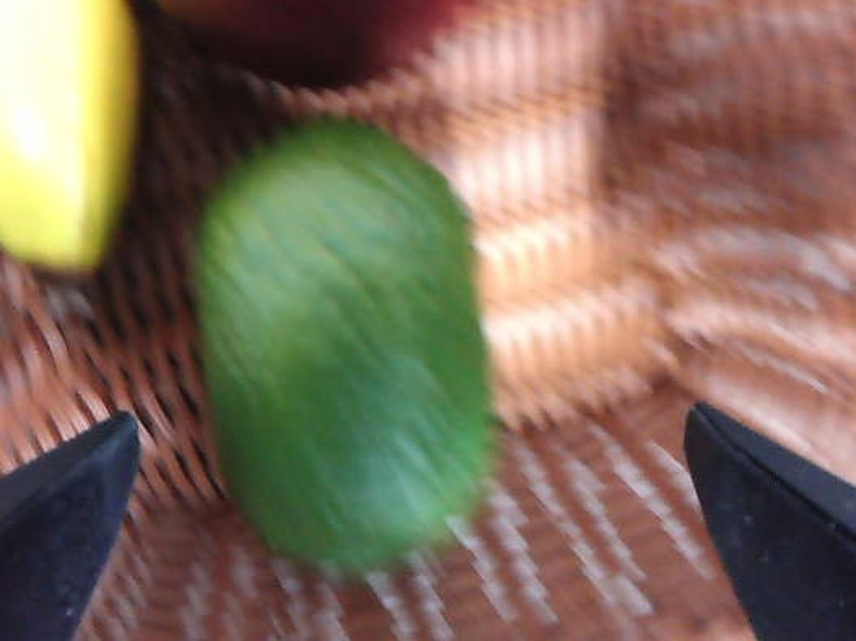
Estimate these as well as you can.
Which direction, left or right in the image, do you nudge the avocado to move it farther from the yellow banana?
=> right
Could a small leftward step, from the camera's view, help line the gripper up with the yellow banana?
=> yes
If your eyes travel up the frame, which of the avocado or the yellow banana is the final one they meet?
=> the yellow banana
